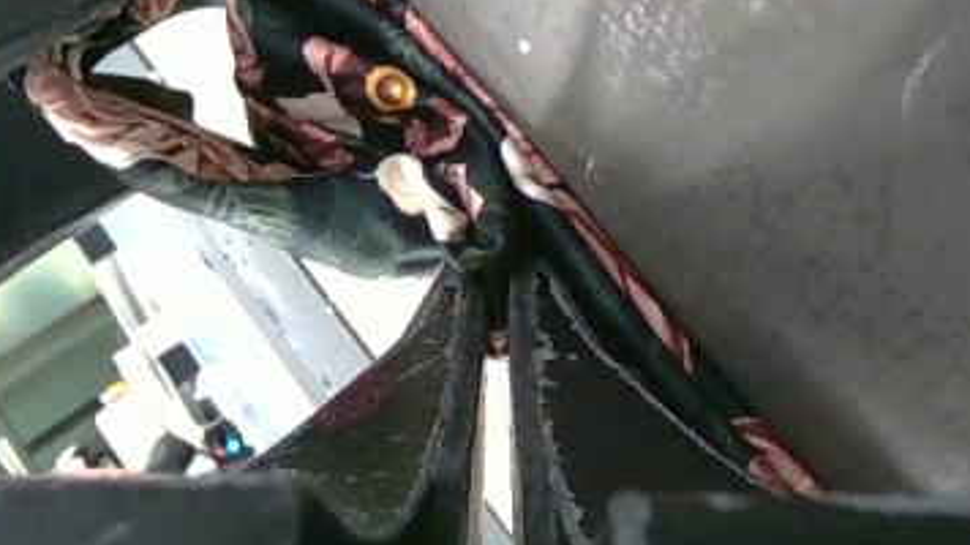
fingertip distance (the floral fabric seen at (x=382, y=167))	2.5 cm.
